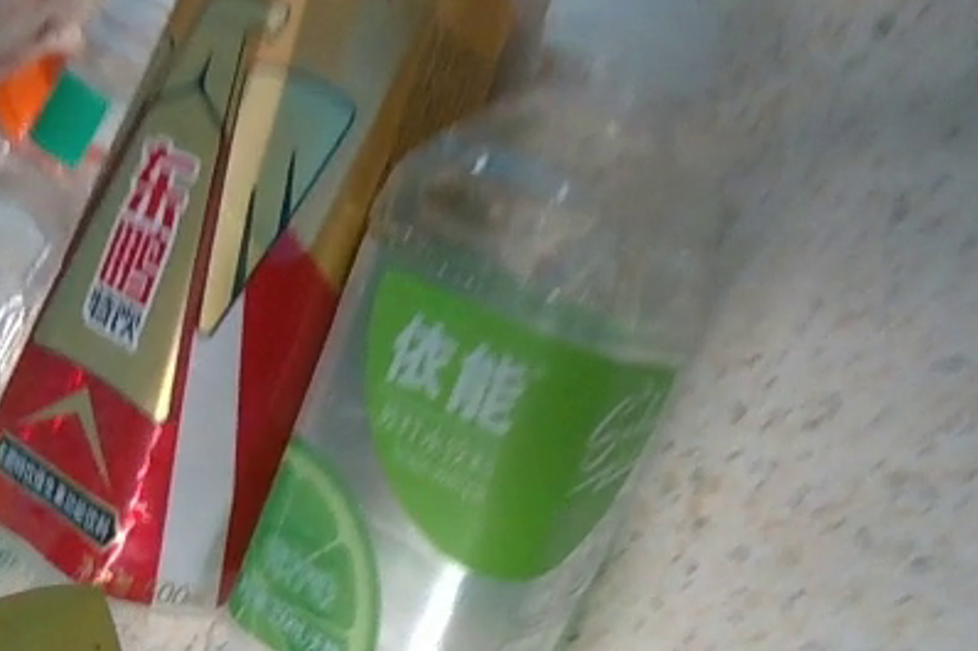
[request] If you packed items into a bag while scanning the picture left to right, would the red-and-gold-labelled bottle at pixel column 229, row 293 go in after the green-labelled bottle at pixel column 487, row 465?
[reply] no
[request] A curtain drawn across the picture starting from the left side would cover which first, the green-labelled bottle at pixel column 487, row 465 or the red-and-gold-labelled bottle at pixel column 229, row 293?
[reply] the red-and-gold-labelled bottle
